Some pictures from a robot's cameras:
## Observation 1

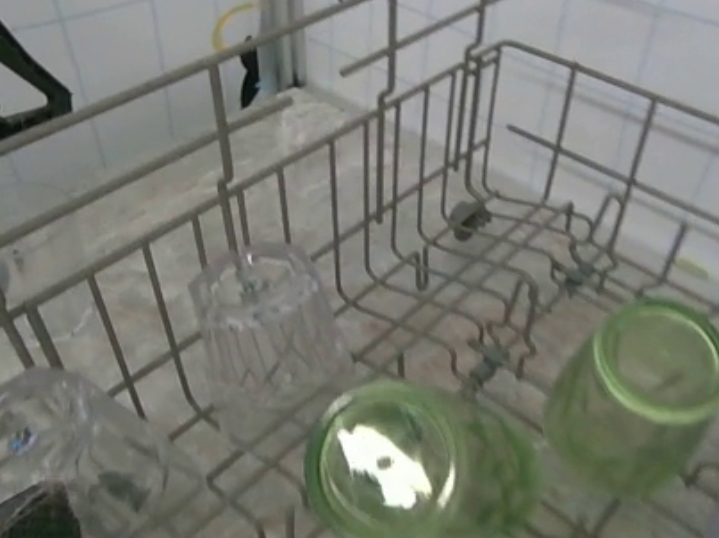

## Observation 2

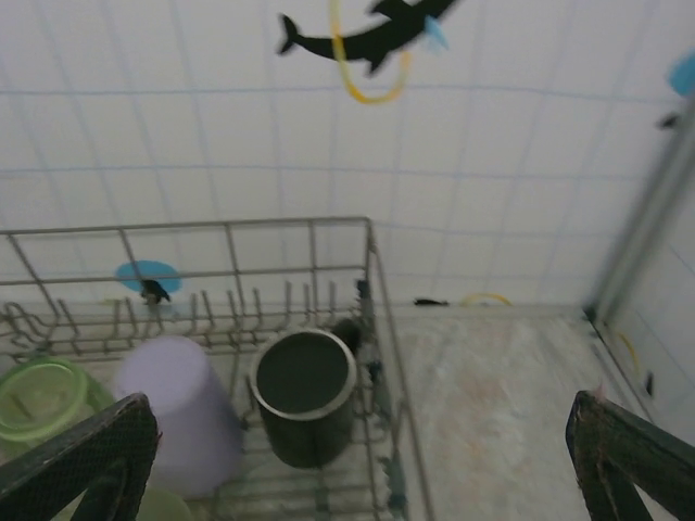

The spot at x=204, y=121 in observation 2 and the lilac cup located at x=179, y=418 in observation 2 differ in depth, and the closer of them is the lilac cup located at x=179, y=418 in observation 2.
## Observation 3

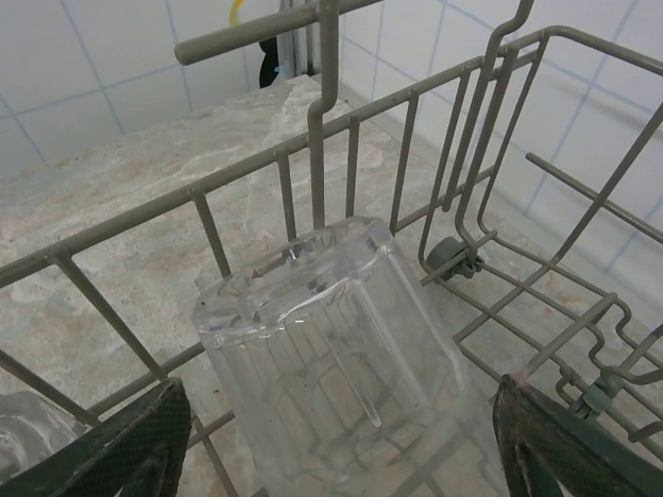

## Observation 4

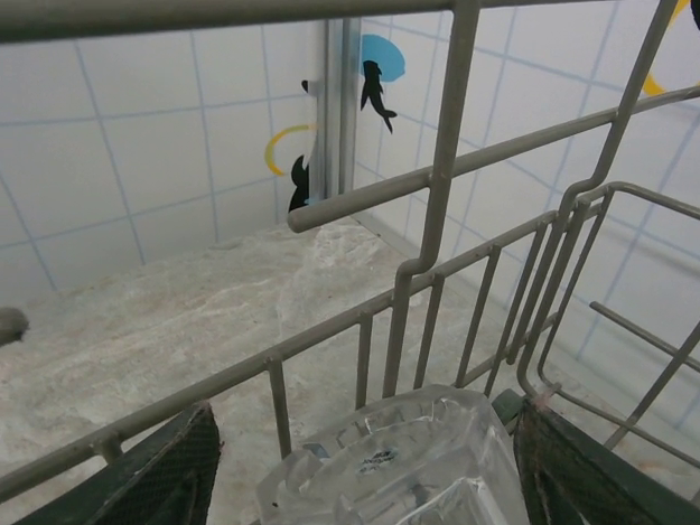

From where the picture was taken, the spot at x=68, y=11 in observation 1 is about 63.8 cm away.
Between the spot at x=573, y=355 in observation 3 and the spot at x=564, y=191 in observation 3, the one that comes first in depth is the spot at x=573, y=355 in observation 3.
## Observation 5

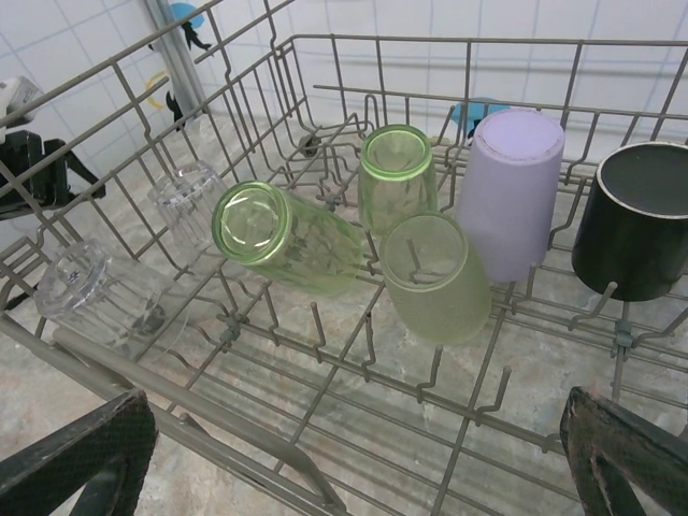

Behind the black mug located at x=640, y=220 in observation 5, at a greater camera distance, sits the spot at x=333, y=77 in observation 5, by 39.1 cm.
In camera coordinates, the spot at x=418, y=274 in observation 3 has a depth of 30.3 cm.
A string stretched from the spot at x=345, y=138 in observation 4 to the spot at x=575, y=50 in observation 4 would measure 27.4 cm.
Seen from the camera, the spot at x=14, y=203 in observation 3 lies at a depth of 35.0 cm.
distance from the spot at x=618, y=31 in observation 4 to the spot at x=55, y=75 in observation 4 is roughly 41.0 cm
